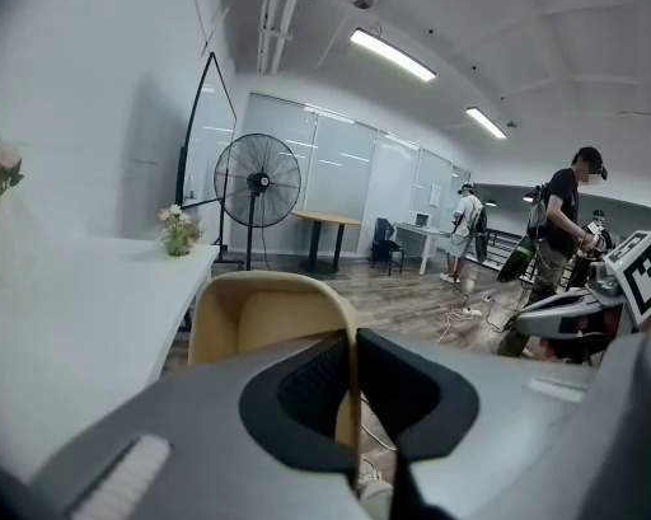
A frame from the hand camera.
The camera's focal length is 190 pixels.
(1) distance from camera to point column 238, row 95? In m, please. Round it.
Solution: 2.1
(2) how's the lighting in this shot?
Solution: it's an indoor room lit by bright ceiling lights.
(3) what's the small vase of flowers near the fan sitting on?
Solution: the white table
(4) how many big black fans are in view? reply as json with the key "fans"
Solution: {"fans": 1}
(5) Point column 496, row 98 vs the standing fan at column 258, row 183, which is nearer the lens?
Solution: standing fan at column 258, row 183
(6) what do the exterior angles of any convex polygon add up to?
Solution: 360 degrees
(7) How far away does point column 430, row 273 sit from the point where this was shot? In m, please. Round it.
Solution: 3.1
